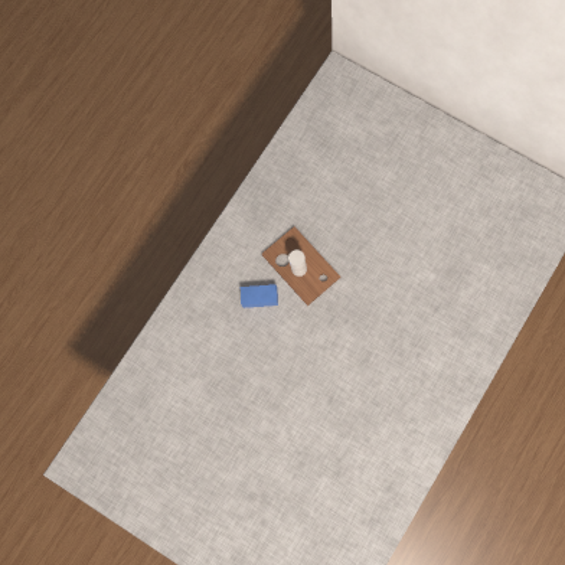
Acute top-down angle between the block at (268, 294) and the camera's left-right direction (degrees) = 3
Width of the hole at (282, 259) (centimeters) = 2.7
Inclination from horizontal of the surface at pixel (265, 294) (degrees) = 2
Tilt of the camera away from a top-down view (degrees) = 16
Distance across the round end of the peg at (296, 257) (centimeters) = 2.8
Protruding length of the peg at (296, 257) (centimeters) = 6.6
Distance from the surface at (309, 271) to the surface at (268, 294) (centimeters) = 8.6
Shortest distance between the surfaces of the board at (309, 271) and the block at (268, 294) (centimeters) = 1.9
